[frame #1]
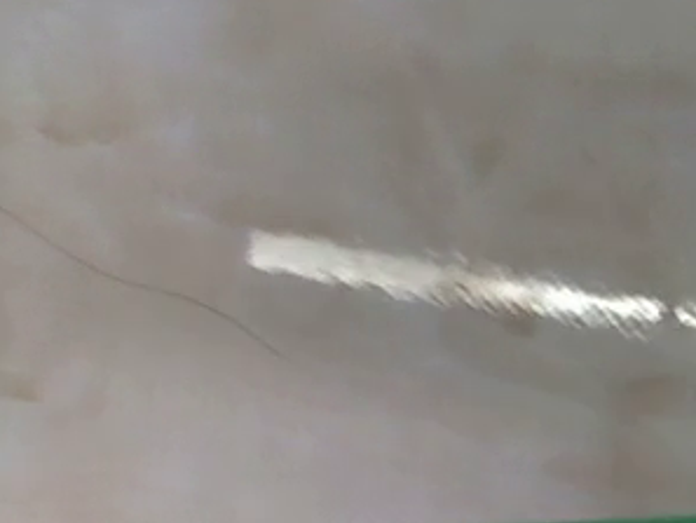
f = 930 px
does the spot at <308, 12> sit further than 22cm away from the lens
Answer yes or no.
No

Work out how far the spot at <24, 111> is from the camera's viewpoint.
I'd say 15.4cm.

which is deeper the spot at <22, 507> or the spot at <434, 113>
The spot at <22, 507>, it's more distant.

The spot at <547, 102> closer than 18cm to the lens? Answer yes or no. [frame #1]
Yes

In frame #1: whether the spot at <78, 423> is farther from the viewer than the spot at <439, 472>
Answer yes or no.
Yes

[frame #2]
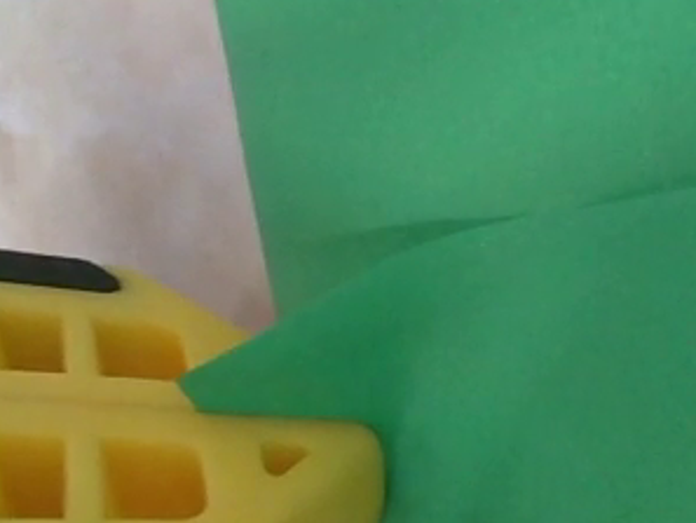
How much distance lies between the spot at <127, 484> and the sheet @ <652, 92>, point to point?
Looks like 5.9cm.

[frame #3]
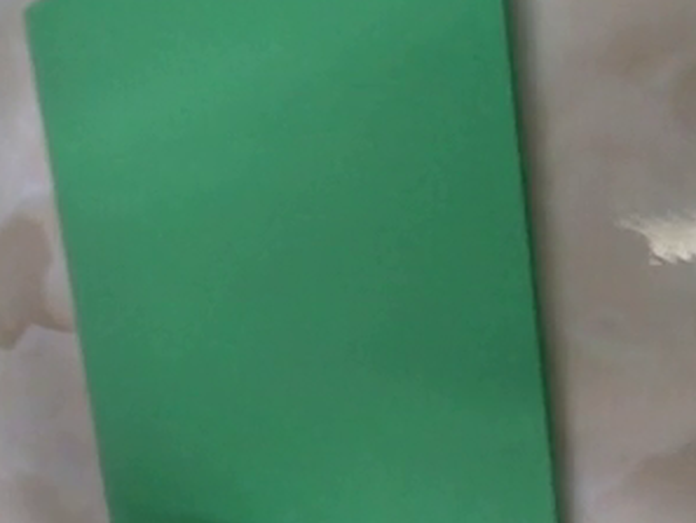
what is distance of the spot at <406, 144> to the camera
Estimated at 12.6cm.

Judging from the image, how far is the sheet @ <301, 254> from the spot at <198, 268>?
2.4cm

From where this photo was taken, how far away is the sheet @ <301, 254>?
Maybe 14.0cm.

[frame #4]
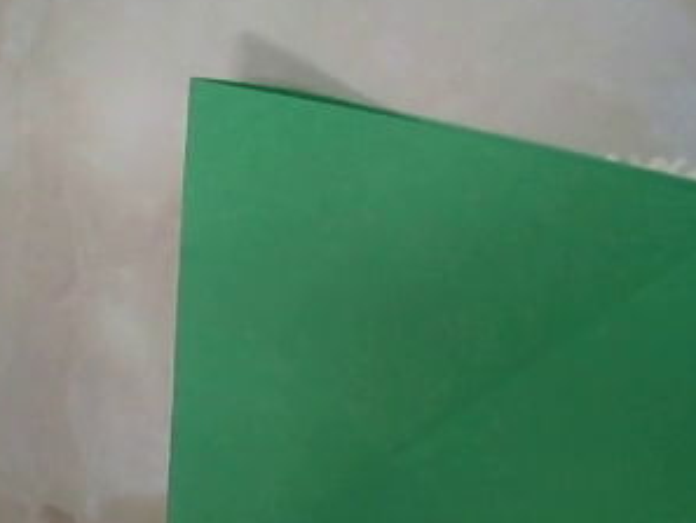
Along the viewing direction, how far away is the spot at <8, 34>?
12.7cm.

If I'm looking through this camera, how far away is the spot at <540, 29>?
The spot at <540, 29> sits about 7.5cm away.

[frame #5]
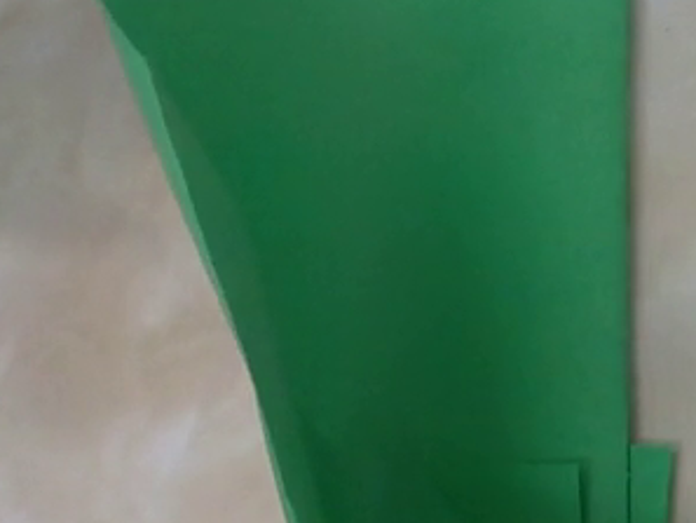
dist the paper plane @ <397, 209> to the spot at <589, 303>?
About 3.0cm apart.

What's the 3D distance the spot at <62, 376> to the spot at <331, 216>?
Just about 6.6cm.

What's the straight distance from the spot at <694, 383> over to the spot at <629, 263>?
I'd say 1.6cm.

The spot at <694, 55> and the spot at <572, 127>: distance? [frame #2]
approx 1.3cm

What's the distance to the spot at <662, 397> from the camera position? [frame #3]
Close to 10.7cm.

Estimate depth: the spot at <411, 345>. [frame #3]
12.9cm or so.

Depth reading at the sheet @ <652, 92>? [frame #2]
That's 7.9cm.

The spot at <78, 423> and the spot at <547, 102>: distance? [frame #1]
About 9.1cm.

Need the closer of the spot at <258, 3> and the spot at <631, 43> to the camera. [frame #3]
Looks like the spot at <631, 43>.

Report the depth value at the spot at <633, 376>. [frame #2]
I'd say 8.2cm.

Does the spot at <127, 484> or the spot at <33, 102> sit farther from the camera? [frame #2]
the spot at <33, 102>

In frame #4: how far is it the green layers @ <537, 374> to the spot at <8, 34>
My estimate is 9.1cm.

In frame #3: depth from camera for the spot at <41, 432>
19.9cm or so.

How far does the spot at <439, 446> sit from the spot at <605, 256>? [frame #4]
About 2.3cm apart.

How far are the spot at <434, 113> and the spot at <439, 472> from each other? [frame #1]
Around 4.8cm.

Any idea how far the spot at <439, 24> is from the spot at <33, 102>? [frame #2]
Straight line: 9.5cm.

